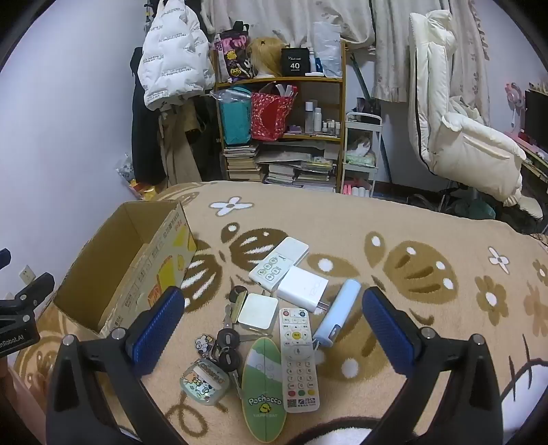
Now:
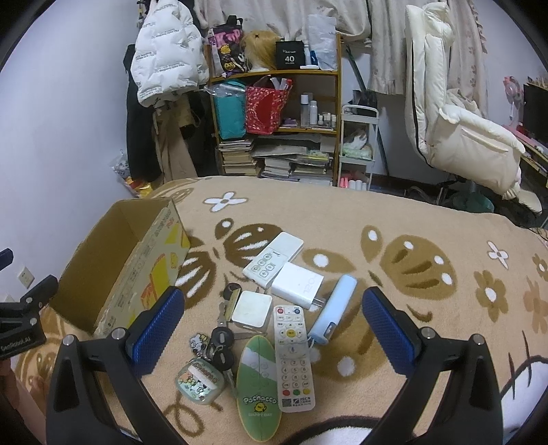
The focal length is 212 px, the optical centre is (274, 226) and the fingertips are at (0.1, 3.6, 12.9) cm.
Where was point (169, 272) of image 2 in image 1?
[176, 274]
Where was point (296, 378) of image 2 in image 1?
[301, 379]
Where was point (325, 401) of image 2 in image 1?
[330, 402]
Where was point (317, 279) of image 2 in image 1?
[322, 283]
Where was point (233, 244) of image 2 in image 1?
[239, 248]
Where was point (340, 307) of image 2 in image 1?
[344, 310]
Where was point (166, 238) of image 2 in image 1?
[173, 240]
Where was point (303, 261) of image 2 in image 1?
[308, 265]
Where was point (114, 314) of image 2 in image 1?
[121, 313]
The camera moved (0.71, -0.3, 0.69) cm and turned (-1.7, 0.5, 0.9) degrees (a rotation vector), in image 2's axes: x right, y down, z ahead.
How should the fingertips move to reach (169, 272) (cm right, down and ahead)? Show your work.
In image 1: (176, 274)
Lens distortion: too large to triangulate
Depth ≈ 30.0 cm
Right of the camera ≈ -16.6 cm
Down from the camera ≈ 7.3 cm
From the fingertips = (right, down, depth) - fingertips = (-16.6, 7.3, 30.0) - (0.1, 3.6, 12.9) = (-16.7, 3.7, 17.1) cm
Between the fingers? no
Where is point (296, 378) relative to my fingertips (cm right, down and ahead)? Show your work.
In image 1: (301, 379)
Lens distortion: too large to triangulate
Depth ≈ 19.4 cm
Right of the camera ≈ 2.5 cm
Down from the camera ≈ 17.2 cm
From the fingertips = (right, down, depth) - fingertips = (2.5, 17.2, 19.4) - (0.1, 3.6, 12.9) = (2.4, 13.6, 6.5) cm
Between the fingers? no
